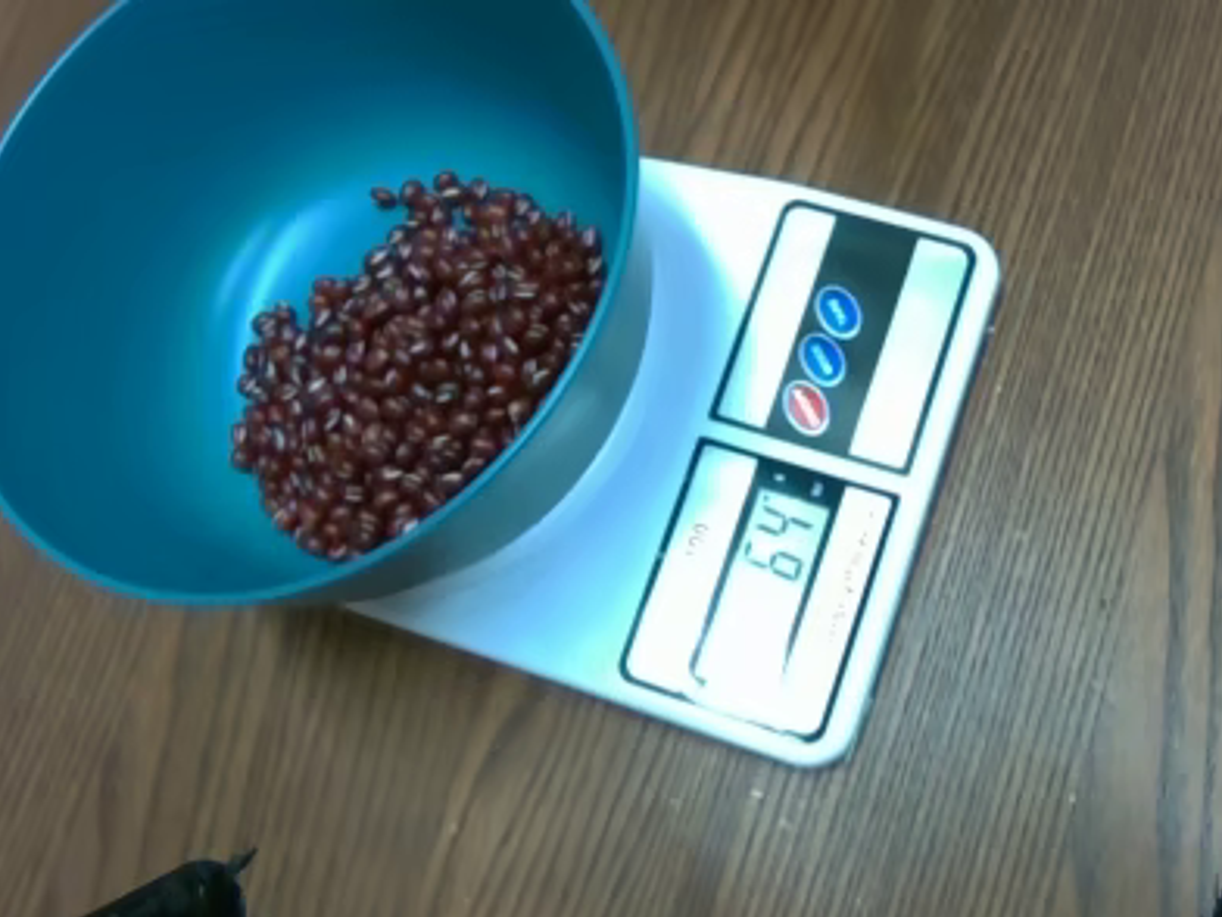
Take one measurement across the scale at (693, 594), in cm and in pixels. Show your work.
Physical size ≈ 15.0 cm
Edges: (598, 693), (769, 181)
Size in pixels = √((769 − 598)² + (693 − 181)²) = 540 px
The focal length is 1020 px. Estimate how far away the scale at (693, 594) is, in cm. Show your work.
Distance = focal length × physical size / size in pixels = 1020 × 15.0 / 540 = 28.3 cm
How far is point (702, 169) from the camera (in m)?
0.29
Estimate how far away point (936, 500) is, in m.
0.28
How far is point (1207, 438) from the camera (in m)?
0.27
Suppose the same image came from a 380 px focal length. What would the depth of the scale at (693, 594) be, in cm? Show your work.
Distance = focal length × physical size / size in pixels = 380 × 15.0 / 540 = 10.6 cm
